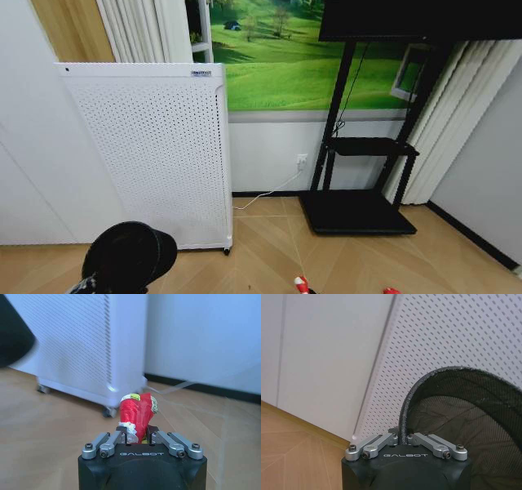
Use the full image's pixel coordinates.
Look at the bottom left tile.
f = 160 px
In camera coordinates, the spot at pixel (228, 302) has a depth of 0.778 metres.
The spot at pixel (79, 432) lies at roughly 0.628 metres from the camera.
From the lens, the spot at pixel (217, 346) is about 0.866 metres away.
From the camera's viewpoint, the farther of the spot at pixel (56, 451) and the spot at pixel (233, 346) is the spot at pixel (233, 346).
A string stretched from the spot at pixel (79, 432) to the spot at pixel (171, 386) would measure 0.683 metres.
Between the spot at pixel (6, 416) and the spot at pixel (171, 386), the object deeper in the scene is the spot at pixel (171, 386).
